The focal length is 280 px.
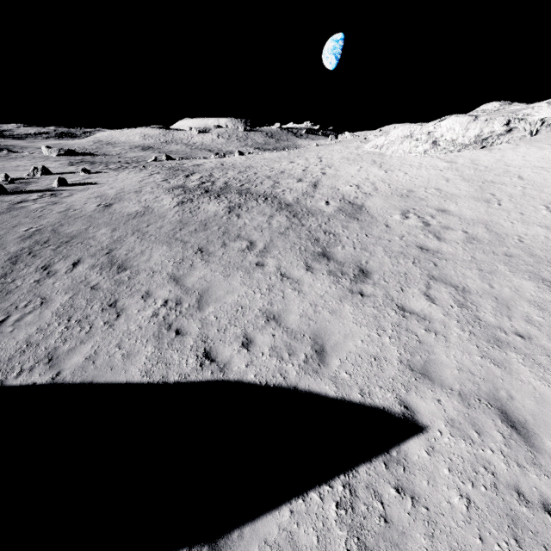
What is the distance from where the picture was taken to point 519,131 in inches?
760

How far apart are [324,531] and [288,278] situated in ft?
22.6

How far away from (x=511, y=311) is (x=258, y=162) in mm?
31496

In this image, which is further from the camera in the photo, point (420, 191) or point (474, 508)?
point (420, 191)

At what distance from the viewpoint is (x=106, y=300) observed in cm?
902

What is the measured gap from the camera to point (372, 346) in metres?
7.26

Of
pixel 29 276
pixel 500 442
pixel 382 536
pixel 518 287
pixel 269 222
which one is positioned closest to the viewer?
pixel 382 536

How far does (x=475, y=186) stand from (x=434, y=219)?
5079mm

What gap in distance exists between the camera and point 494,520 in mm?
4289

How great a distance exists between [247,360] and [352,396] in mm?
2648

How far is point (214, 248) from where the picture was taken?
12.0m

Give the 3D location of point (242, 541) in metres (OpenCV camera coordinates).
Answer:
(-0.51, 4.07, 4.21)

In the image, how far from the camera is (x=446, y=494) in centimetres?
459

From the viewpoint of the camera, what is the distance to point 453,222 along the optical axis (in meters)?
12.6

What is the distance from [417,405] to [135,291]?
890 cm

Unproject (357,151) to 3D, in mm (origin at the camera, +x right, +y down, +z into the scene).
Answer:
(8655, -13005, 29000)

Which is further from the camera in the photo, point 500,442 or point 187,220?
point 187,220

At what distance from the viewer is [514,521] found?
4266 millimetres

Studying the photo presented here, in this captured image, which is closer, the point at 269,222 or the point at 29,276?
the point at 29,276

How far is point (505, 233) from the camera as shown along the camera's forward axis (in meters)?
11.3

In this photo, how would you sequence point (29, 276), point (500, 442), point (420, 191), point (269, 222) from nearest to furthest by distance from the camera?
point (500, 442)
point (29, 276)
point (269, 222)
point (420, 191)

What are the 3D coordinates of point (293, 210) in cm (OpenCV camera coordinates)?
(101, -372, 1577)

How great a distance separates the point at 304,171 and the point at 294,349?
2120cm
